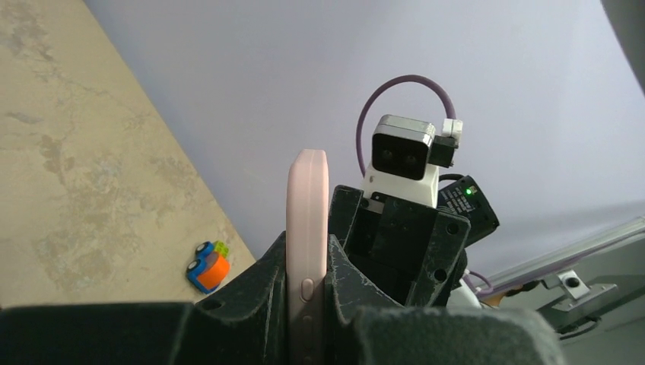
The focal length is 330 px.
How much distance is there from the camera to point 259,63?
0.684 meters

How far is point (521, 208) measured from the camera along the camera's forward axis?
2.417 feet

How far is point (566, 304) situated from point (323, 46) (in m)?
0.779

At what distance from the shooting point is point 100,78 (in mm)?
584

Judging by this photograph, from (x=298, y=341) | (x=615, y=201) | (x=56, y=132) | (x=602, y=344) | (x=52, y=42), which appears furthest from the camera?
(x=602, y=344)

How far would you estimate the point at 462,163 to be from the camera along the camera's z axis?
719 mm

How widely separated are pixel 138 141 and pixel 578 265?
1.016 m

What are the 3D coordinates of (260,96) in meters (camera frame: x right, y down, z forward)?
(-0.145, -0.191, 0.705)

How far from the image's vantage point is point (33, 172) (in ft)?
1.315

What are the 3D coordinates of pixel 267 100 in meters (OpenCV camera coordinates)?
(-0.130, -0.183, 0.706)

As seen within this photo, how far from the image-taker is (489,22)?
63.7 centimetres

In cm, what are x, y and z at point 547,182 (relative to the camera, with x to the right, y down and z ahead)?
(48.6, -0.7, 71.6)

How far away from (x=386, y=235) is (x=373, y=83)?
1.667 feet

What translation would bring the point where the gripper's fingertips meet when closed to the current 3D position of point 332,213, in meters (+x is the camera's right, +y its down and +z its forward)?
(0.011, -0.004, 0.093)

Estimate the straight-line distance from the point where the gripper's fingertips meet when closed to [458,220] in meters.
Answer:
0.118

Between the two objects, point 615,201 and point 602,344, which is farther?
point 602,344

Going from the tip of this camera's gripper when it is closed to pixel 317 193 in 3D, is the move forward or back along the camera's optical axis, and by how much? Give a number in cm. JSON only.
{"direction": "back", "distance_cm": 4.7}

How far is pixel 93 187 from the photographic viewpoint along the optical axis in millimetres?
468

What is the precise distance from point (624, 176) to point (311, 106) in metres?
0.697

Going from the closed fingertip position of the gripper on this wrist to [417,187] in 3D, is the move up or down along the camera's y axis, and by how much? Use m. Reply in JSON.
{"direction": "up", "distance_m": 0.023}

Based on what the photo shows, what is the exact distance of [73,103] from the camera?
1.650 feet

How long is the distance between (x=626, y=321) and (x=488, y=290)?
9.571 feet

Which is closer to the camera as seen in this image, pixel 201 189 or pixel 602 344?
pixel 201 189

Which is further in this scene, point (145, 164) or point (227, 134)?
point (227, 134)

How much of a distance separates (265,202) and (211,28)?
1.284 ft

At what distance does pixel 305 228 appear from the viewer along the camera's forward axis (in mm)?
101

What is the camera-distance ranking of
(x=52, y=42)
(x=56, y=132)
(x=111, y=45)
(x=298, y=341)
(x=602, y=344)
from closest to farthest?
1. (x=298, y=341)
2. (x=56, y=132)
3. (x=52, y=42)
4. (x=111, y=45)
5. (x=602, y=344)
